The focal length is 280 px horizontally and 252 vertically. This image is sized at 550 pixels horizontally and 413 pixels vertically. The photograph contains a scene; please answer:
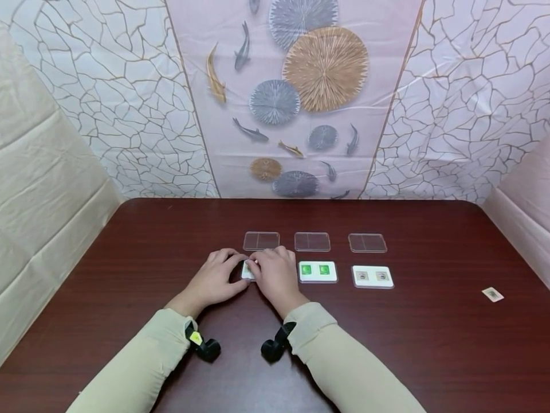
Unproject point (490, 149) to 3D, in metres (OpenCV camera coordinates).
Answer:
(0.475, -0.140, 0.590)

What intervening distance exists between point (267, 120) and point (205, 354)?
48.6cm

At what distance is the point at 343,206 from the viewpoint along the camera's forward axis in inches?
30.27

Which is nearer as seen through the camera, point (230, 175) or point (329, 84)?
point (329, 84)

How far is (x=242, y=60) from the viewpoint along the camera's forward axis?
0.485m

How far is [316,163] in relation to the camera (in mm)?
653

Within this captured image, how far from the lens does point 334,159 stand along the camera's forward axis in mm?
640

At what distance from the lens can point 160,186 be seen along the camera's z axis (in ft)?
2.532

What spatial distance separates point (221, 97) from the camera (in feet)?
1.779

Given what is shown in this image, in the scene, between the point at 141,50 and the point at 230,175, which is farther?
the point at 230,175

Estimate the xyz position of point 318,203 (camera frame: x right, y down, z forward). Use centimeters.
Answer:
(12.4, -0.8, 78.5)

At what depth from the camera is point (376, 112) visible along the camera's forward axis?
546mm

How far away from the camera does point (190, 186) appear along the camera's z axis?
0.764 m

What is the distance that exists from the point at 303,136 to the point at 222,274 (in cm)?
35.8

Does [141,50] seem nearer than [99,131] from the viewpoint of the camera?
Yes

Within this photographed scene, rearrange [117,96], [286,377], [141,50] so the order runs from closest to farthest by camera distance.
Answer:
[286,377], [141,50], [117,96]

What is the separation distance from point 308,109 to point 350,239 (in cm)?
34.1

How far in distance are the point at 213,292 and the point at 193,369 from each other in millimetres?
132

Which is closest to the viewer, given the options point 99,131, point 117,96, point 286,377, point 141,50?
point 286,377

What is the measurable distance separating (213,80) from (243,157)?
200mm

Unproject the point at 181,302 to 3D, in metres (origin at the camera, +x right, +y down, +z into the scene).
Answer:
(-0.162, 0.185, 0.489)

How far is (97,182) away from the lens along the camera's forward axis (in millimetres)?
703

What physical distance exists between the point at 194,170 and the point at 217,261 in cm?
27.8
